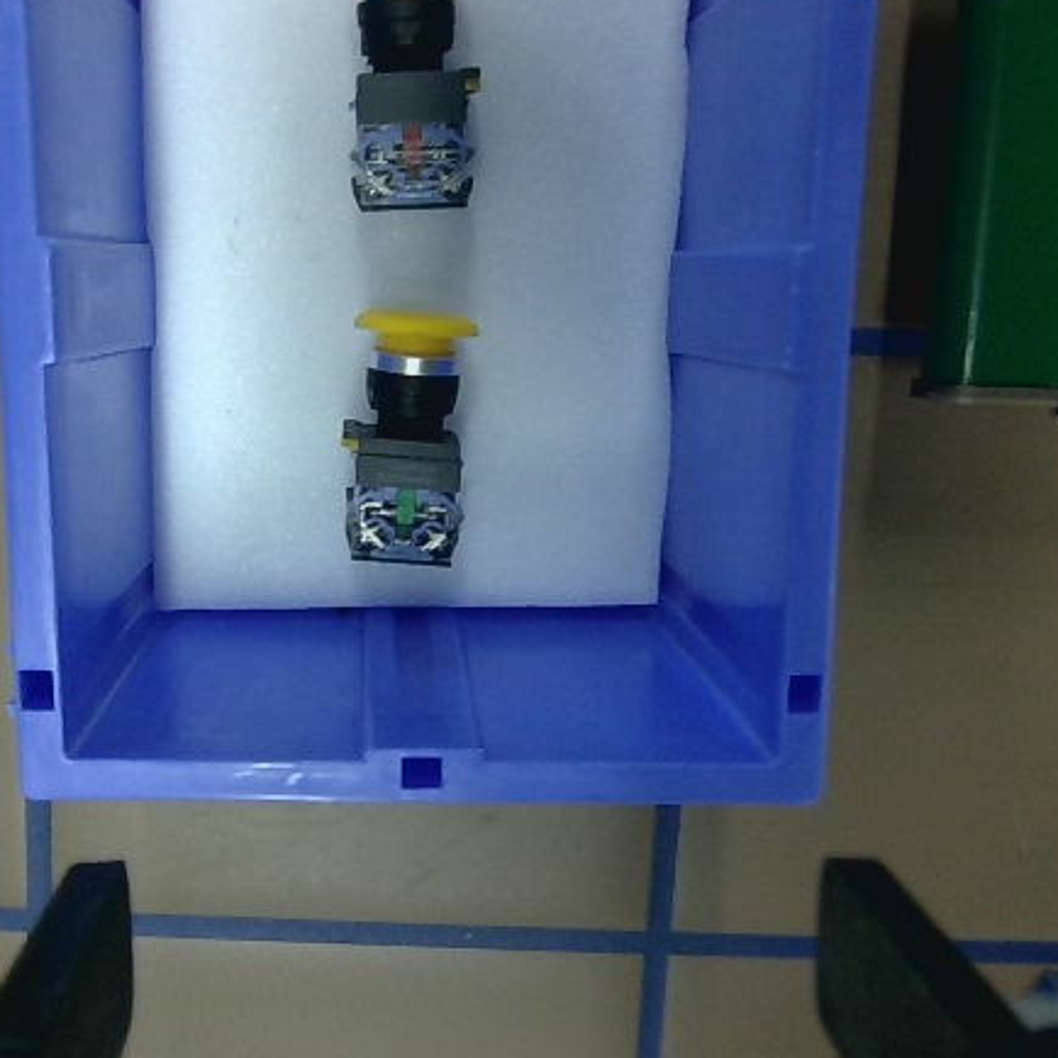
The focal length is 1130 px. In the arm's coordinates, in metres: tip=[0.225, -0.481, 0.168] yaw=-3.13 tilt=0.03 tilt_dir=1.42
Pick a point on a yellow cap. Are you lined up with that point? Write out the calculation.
Yellow cap: at (425, 337)
Where the gripper would land: (438, 573)
Offset right in the picture ≈ -0.004 m
Offset up in the picture ≈ 0.075 m
Picture right, in the arm's axes = (cos(yaw), sin(yaw)) = (cos(-3.13), sin(-3.13)) = (-1.000, -0.012)
Picture up, in the arm's axes = (-sin(yaw), cos(yaw)) = (0.012, -1.000)
Move = offset right × picture right + offset up × picture up = -0.004 × (-1.000, -0.012) + 0.075 × (0.012, -1.000) = (0.005, -0.075) m
Target = tip + move = (0.225, -0.481) + (0.005, -0.075) = (0.230, -0.556) m
Distance to move = √(0.005² + (-0.075)²) = 0.075 m
Lined up (within 0.02 m)? 0.075 ≥ 0.02, so no
